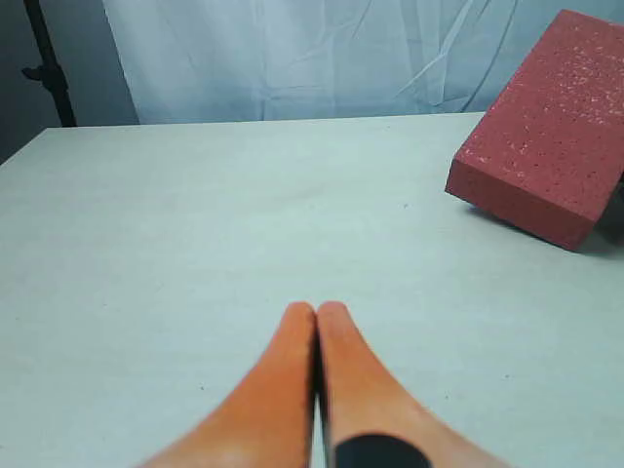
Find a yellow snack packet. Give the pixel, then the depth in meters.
No yellow snack packet in view.
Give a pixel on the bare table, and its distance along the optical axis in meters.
x=196, y=215, 0.481 meters
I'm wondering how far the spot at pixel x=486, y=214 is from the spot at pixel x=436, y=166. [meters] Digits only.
0.102
